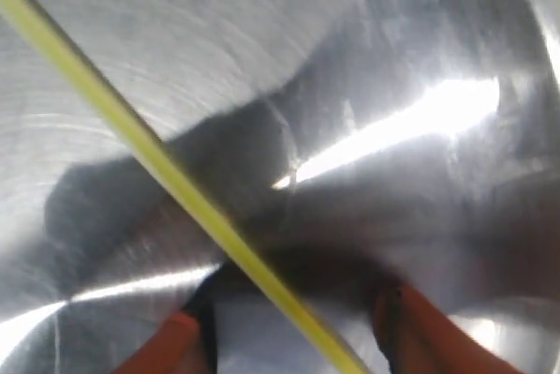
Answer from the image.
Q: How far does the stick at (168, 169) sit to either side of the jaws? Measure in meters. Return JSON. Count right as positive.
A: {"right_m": -0.032}
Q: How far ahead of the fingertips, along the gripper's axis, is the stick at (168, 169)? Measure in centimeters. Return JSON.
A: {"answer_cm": 0.5}
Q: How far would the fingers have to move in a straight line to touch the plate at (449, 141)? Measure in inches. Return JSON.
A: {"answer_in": 2.4}
